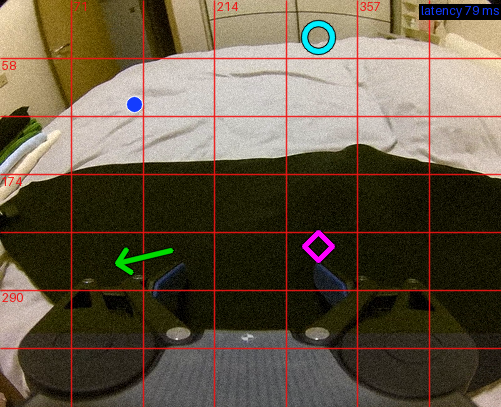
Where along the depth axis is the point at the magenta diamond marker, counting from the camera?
153 mm.
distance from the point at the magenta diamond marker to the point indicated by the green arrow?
148 mm.
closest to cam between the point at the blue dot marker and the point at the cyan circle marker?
The point at the blue dot marker.
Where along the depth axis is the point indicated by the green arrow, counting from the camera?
160 mm.
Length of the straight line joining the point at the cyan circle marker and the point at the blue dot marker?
1570 mm.
